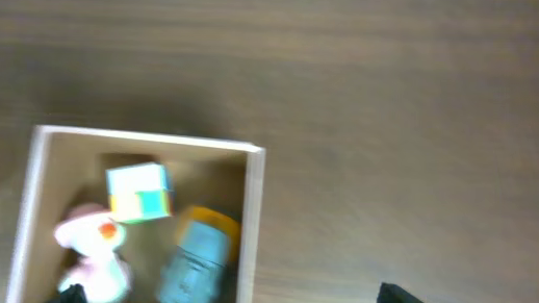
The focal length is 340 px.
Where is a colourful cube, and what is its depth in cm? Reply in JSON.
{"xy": [139, 197], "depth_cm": 32.5}
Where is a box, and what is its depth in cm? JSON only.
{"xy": [213, 167], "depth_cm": 37.9}
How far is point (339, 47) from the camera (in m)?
0.401
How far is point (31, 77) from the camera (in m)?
0.402
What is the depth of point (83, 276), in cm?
32.0
